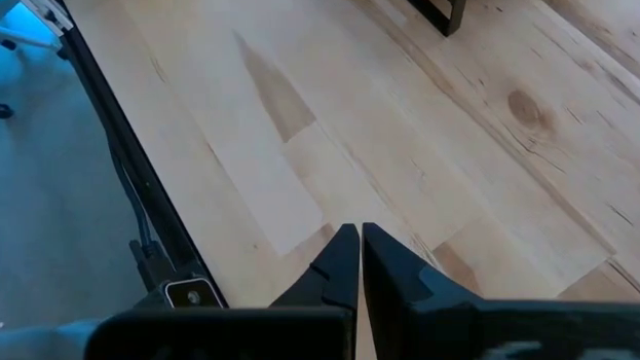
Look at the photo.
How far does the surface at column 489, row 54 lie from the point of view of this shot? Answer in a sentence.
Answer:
The surface at column 489, row 54 appears at a camera distance of 23.9 cm.
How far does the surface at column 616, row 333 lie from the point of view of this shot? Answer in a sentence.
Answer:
The surface at column 616, row 333 appears at a camera distance of 3.4 cm.
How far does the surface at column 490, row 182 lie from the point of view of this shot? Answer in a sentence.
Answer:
The surface at column 490, row 182 appears at a camera distance of 22.0 cm.
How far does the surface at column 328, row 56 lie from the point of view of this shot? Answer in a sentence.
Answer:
The surface at column 328, row 56 appears at a camera distance of 26.8 cm.
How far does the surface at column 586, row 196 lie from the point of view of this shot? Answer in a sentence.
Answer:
The surface at column 586, row 196 appears at a camera distance of 20.6 cm.
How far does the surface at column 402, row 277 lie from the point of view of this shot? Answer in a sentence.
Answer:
The surface at column 402, row 277 appears at a camera distance of 6.8 cm.
